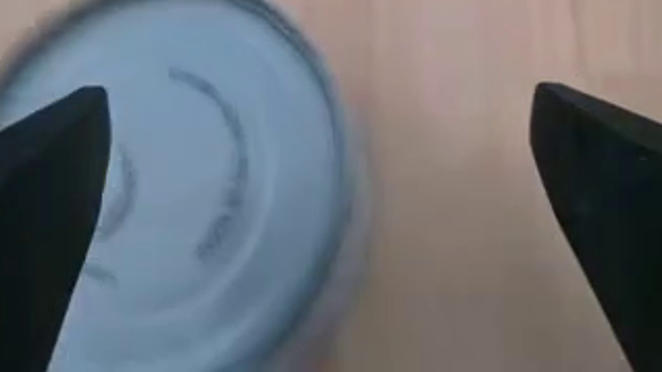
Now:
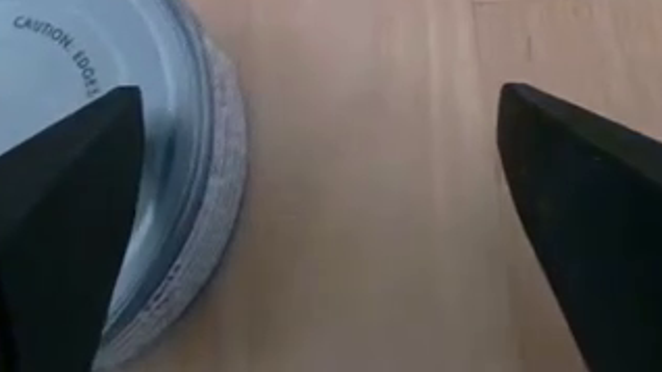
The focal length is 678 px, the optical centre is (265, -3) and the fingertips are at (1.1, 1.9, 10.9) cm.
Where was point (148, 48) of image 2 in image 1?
[287, 103]
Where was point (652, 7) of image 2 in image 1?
out of view
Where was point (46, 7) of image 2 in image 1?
[197, 62]
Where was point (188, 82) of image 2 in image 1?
[325, 139]
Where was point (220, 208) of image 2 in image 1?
[348, 260]
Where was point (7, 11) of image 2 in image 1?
[161, 65]
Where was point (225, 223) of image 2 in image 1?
[350, 274]
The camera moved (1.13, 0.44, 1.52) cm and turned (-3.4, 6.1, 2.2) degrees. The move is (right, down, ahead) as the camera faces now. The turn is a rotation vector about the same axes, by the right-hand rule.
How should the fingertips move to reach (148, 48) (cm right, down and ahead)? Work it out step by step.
Match in image 1: (287, 103)
Lens distortion: small
With the camera's turn undone = (287, 103) rotated by (3.4, -6.1, -2.2) degrees = (218, 63)
Disparity in x = 218 - 148 = 70 px
Pixels from centre = 218 - 265 = -47 px
Depth = (focal length * move right - pixels from centre * move ahead) / disparity = (678 * 1.13 - (-47) * 1.52) / 70 = (766.14 - (-71.44)) / 70 = 837.58 / 70 = 12.0 cm
Right of the camera = (x - centre x) * depth / focal length = (148 - 265) * 12.0 / 678 = -2.1 cm
Down from the camera = (y - centre y) * depth / focal length = (48 - (-3)) * 12.0 / 678 = 0.9 cm
From the fingertips = (right, down, depth) - fingertips = (-2.1, 0.9, 12.0) - (1.1, 1.9, 10.9) = (-3.2, -1.0, 1.1) cm
Between the fingers? maybe
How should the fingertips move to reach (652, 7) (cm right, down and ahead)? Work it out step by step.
Match in image 1: out of view, so can't triangulate
Estimated depth ~ 13.1 cm
Right of the camera = (x - centre x) * depth / focal length = (652 - 265) * 13.1 / 678 = 7.5 cm
Down from the camera = (y - centre y) * depth / focal length = (7 - (-3)) * 13.1 / 678 = 0.2 cm
From the fingertips = (right, down, depth) - fingertips = (7.5, 0.2, 13.1) - (1.1, 1.9, 10.9) = (6.4, -1.7, 2.2) cm
Between the fingers? no
